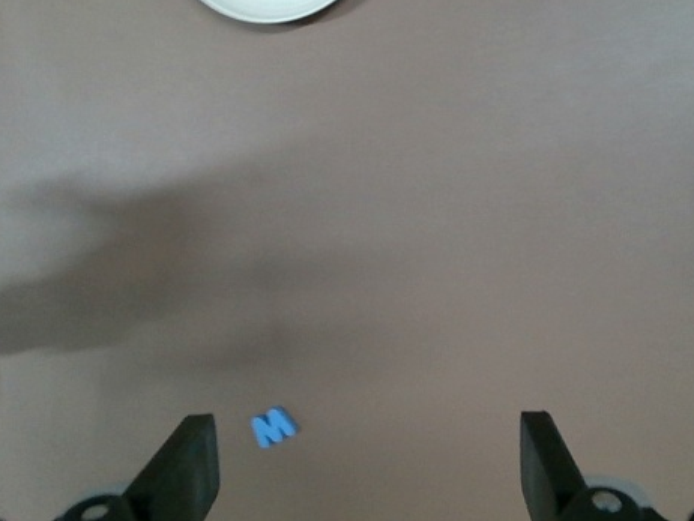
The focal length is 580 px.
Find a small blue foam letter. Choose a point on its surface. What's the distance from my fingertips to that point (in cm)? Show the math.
Where the fingertips would meet: pixel (369, 427), depth ≈ 16.4 cm
Small blue foam letter: pixel (272, 427), depth ≈ 55.6 cm
Ahead = object depth − fingertip depth = 55.6 − 16.4 = 39.2 cm
Right of the fingertips ≈ -11.9 cm
Down from the fingertips ≈ 14.3 cm
Distance = √(ahead² + right² + down²) = √(39.2² + (-11.9)² + 14.3²) = 43.4 cm
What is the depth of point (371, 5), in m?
0.51
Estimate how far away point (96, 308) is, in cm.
57.6
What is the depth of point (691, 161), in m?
0.49
